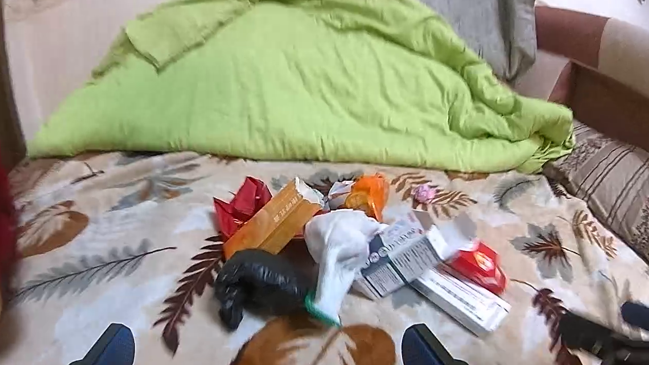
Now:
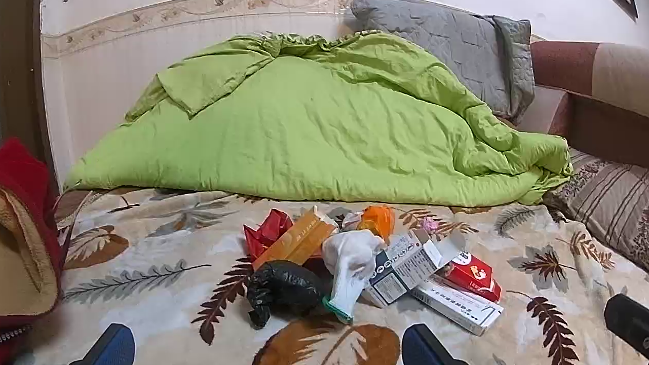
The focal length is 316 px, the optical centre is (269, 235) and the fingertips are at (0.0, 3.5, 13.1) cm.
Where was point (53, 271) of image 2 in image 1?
out of view
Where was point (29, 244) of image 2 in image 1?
out of view
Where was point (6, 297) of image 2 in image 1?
out of view
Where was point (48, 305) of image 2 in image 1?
out of view
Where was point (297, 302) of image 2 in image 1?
[274, 302]
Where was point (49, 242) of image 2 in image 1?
out of view
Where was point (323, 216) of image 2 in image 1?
[306, 192]
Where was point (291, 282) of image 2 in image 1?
[267, 280]
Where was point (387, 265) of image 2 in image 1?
[382, 253]
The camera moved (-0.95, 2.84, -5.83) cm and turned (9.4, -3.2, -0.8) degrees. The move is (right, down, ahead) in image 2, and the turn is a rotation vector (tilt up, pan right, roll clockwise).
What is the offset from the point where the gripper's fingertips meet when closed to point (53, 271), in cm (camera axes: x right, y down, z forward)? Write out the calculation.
Match in image 1: out of view, so can't triangulate
Depth ~ 23.0 cm
Right of the camera ~ -19.1 cm
Down from the camera ~ 3.2 cm
From the fingertips = (right, down, depth) - fingertips = (-19.1, 3.2, 23.0) - (0.0, 3.5, 13.1) = (-19.1, -0.3, 9.9) cm
Between the fingers? no
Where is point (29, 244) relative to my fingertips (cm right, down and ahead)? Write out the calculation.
Match in image 1: out of view, so can't triangulate
Depth ~ 22.5 cm
Right of the camera ~ -21.7 cm
Down from the camera ~ 0.8 cm
From the fingertips = (right, down, depth) - fingertips = (-21.7, 0.8, 22.5) - (0.0, 3.5, 13.1) = (-21.7, -2.7, 9.4) cm
Between the fingers? no
